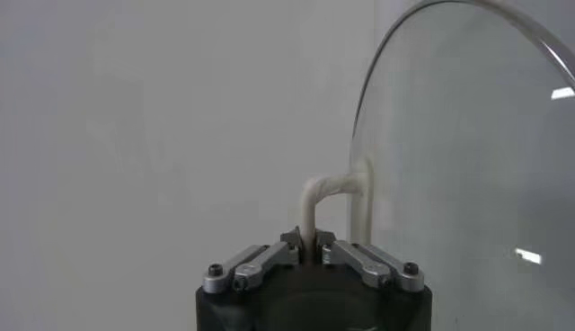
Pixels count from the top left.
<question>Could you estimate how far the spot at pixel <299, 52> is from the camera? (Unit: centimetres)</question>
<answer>Approx. 52.2 centimetres.</answer>
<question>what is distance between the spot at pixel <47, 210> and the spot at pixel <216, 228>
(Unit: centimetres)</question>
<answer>Approx. 31.2 centimetres.</answer>
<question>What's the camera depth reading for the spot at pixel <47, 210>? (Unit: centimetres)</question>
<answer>Approx. 53.8 centimetres.</answer>
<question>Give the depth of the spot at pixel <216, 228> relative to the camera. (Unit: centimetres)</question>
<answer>Approx. 55.8 centimetres.</answer>
